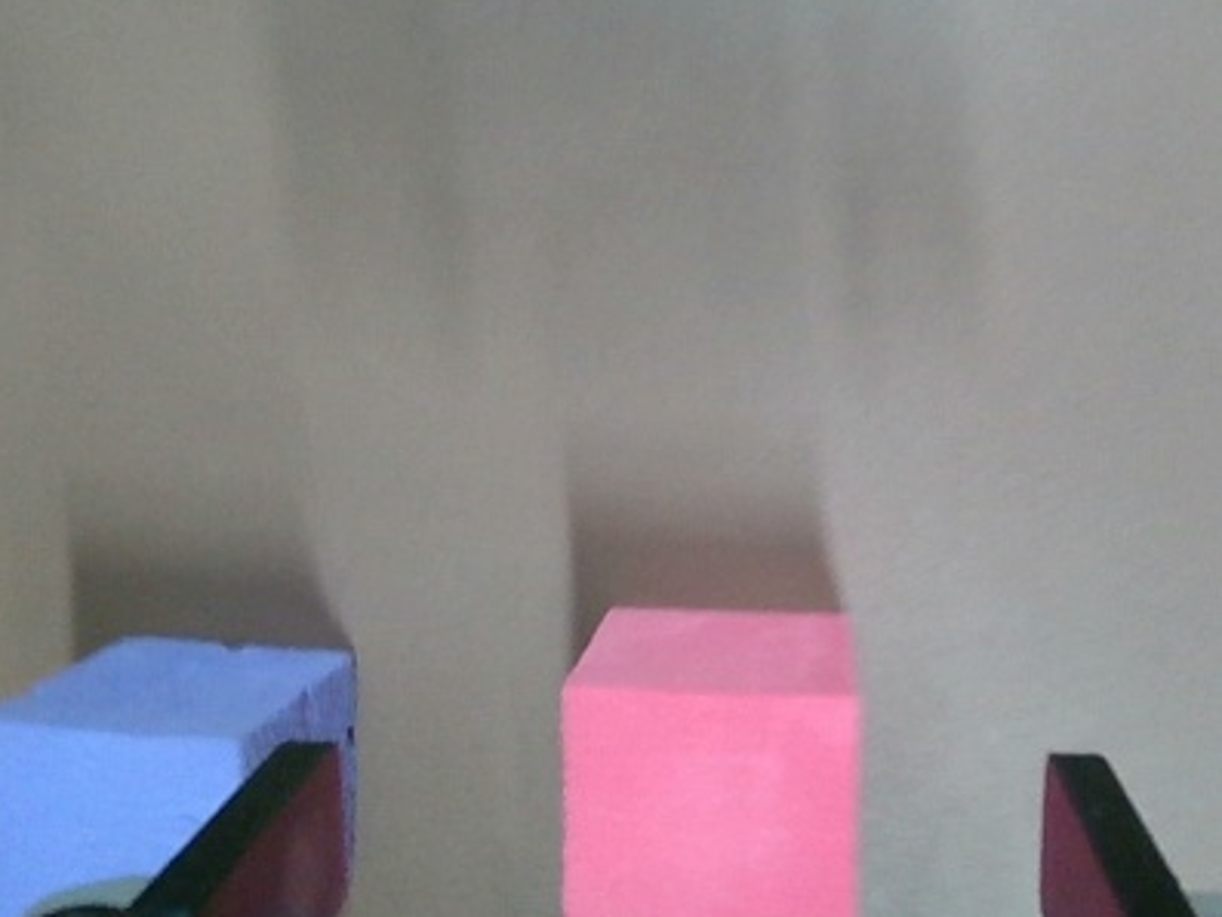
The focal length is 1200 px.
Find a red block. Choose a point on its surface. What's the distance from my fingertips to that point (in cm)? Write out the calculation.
Where the fingertips would meet: pixel (695, 814), depth: about 16.4 cm
Red block: pixel (709, 721), depth: about 23.4 cm
Forward = object depth - fingertip depth = 23.4 - 16.4 = 7.0 cm
Right of the fingertips: about -0.2 cm
Down from the fingertips: about 0.8 cm
Distance = sqrt(forward^2 + right^2 + down^2) = sqrt(7.0^2 + (-0.2)^2 + 0.8^2) = 7.0 cm
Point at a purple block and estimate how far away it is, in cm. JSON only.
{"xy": [100, 767], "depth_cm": 24.2}
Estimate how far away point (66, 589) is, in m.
0.302
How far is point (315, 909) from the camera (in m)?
0.143
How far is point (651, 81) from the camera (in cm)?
28.7
